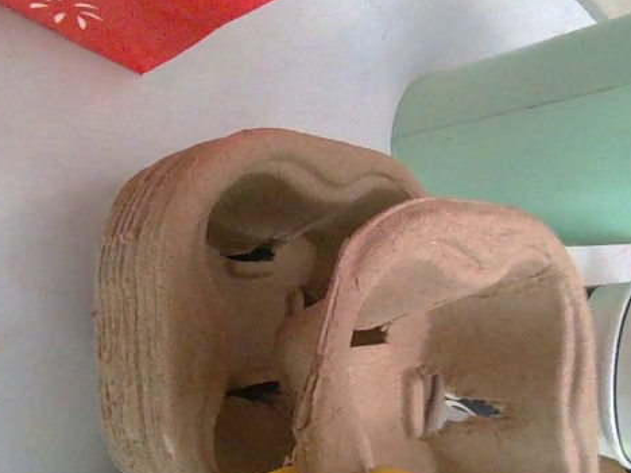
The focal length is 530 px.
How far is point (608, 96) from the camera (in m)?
0.211
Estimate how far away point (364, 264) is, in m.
0.092
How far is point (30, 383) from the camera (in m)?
0.161
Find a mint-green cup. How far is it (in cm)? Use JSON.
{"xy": [614, 130], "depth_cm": 21.1}
